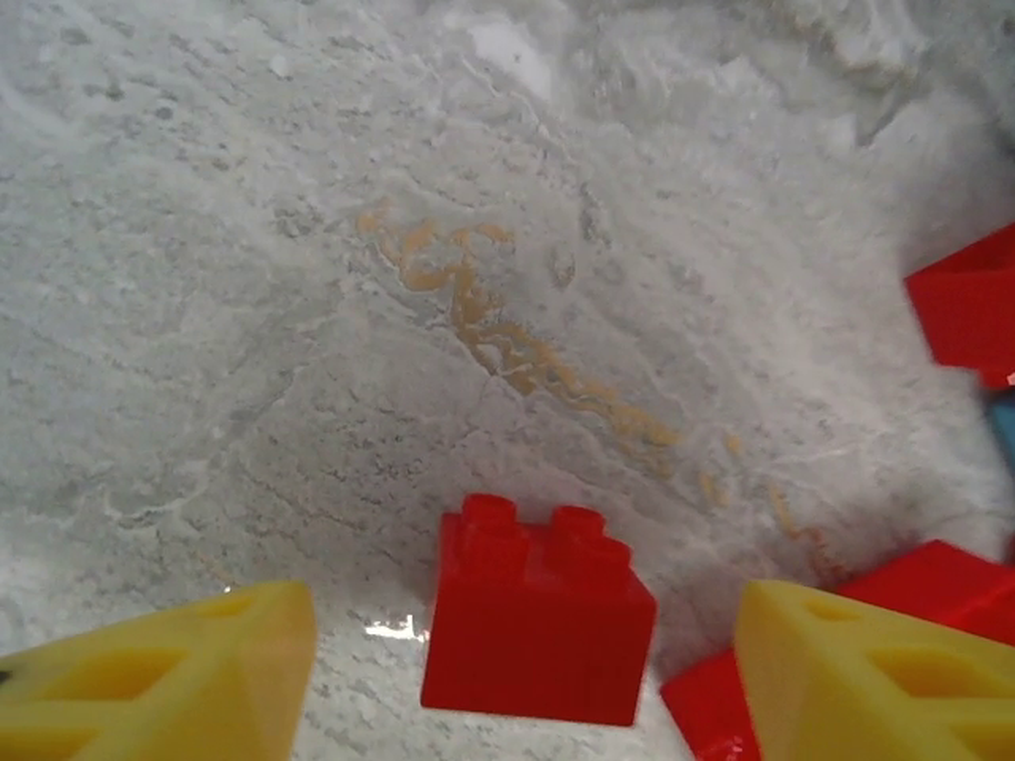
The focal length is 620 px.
[request] Is the width of the red brick at x=538, y=609 above 1.7 centimetres? Write 1 for yes and 0 for no.
[reply] 1
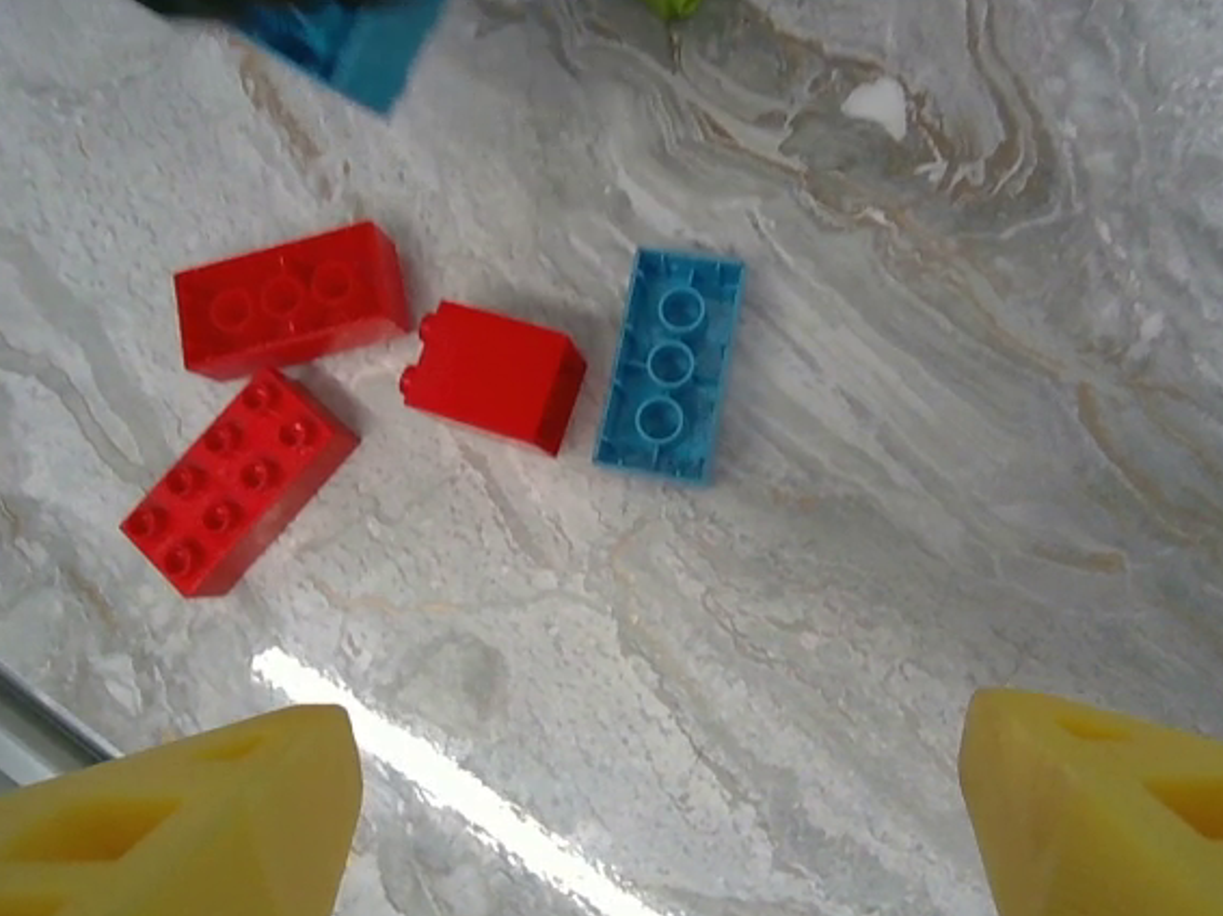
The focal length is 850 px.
[request] Is the width of the red lego at x=288, y=301 above 2 centimetres? Write 1 for yes and 0 for no.
[reply] 1
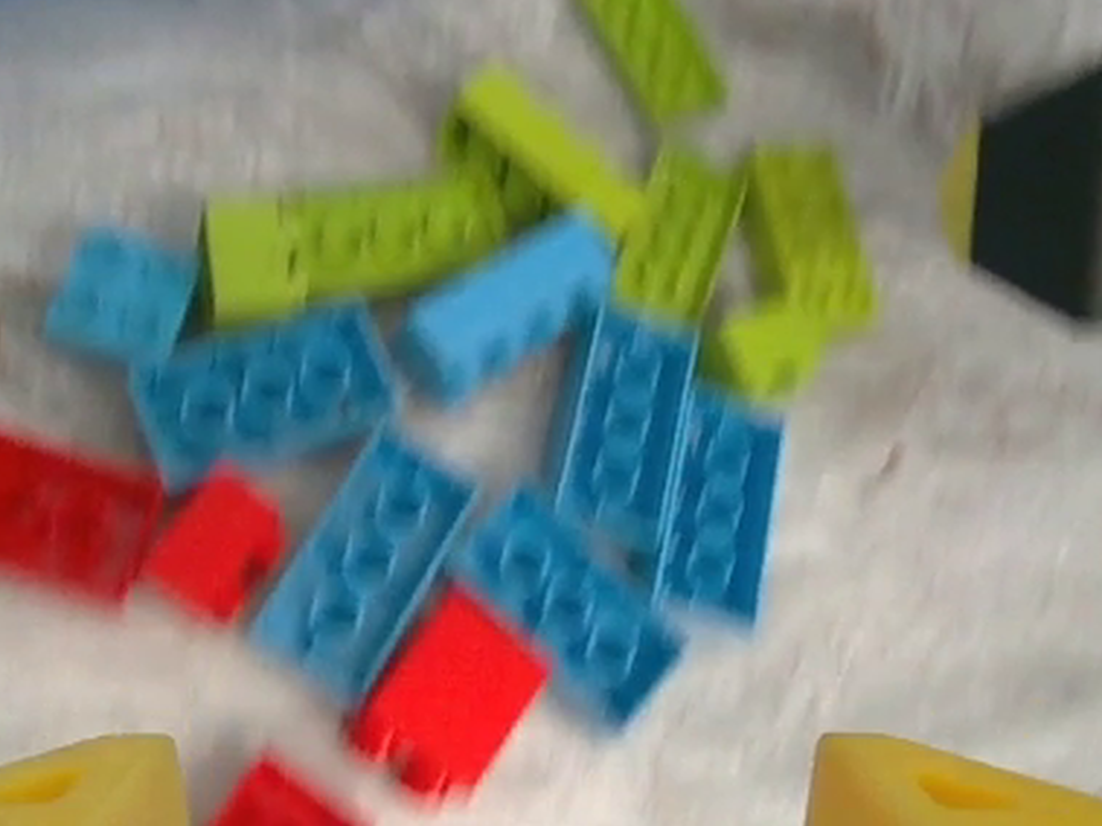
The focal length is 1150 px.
[request] Is the width of the square red brick at x=455, y=687 above 7 centimetres? Write 1 for yes and 0 for no.
[reply] 0
